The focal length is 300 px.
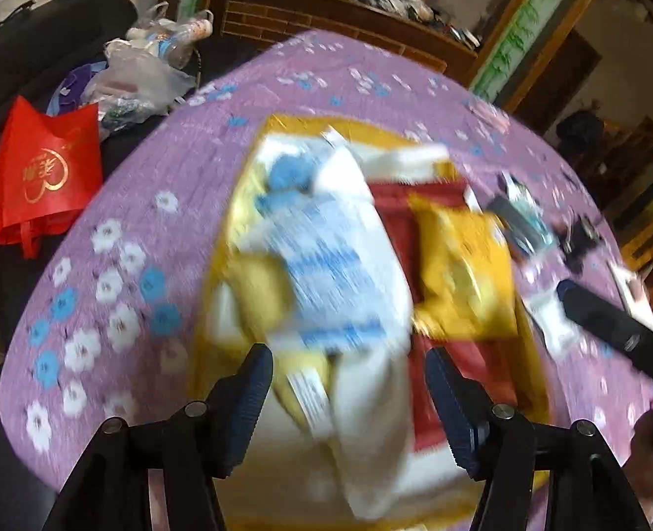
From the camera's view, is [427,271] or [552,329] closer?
[427,271]

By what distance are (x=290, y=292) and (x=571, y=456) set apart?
0.370 feet

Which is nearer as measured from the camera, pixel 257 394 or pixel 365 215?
pixel 257 394

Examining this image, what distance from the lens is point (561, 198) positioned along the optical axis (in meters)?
0.466

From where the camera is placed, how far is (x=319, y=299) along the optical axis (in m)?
0.118

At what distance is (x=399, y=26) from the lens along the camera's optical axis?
87.5 cm

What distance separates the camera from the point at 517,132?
0.609 meters

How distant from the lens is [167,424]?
64 mm

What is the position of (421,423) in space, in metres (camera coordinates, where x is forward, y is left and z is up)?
(0.117, -0.041, -0.070)

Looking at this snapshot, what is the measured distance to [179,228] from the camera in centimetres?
18.1

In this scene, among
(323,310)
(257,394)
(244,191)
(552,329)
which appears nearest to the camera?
(257,394)

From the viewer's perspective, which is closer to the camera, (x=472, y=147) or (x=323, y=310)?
(x=323, y=310)

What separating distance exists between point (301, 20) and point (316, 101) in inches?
37.12

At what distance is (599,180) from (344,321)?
3.451m

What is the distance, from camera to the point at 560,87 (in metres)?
2.789

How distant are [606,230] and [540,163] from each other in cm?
25.4

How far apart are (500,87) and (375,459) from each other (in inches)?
63.05

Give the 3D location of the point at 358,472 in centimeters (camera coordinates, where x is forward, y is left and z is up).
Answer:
(10.8, -1.2, -8.9)

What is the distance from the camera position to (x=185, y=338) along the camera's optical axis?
0.147m

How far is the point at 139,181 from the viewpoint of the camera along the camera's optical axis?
19.0 centimetres

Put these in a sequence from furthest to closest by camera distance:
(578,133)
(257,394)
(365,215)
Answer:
(578,133)
(365,215)
(257,394)

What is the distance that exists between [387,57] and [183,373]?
72.0 cm

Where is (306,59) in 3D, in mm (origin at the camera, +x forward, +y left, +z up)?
(411, 38, 333)
